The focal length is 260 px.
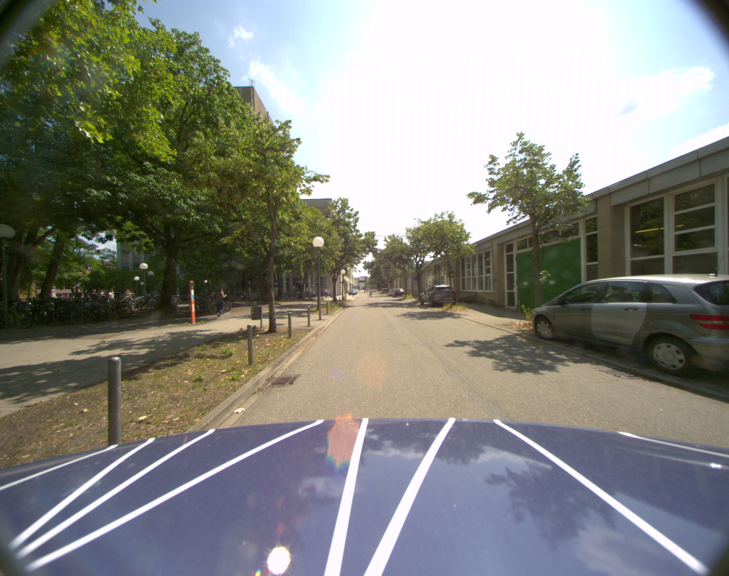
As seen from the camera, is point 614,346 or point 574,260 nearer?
point 614,346

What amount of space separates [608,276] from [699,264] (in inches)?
84.0

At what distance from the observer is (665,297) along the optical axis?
13.9ft

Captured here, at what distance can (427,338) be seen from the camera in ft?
27.6

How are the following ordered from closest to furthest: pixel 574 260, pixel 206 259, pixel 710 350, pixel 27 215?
pixel 710 350
pixel 574 260
pixel 27 215
pixel 206 259

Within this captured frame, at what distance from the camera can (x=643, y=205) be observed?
27.3 ft

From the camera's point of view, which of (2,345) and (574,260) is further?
(574,260)

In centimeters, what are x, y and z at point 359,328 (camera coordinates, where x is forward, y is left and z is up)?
(1070, 27, -156)

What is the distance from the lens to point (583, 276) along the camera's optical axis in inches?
418

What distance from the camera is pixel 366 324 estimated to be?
11.7 meters

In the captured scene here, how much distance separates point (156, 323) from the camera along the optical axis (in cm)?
1202

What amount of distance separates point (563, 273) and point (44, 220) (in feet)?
79.6

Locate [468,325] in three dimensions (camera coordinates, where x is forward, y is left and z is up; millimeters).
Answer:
(10766, -4297, -1463)

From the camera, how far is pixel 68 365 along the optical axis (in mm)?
5343

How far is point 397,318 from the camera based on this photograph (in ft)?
45.2

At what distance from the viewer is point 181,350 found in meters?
6.57

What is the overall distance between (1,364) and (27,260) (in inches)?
776

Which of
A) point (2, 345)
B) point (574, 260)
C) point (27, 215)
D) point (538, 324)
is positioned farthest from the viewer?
point (27, 215)

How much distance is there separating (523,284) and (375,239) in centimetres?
1607

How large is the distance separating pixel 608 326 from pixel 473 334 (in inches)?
160

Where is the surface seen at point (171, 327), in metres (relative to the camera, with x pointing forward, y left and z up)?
(10.65, 8.09, -1.52)

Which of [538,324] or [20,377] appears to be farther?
[538,324]

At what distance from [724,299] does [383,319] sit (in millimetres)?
10664
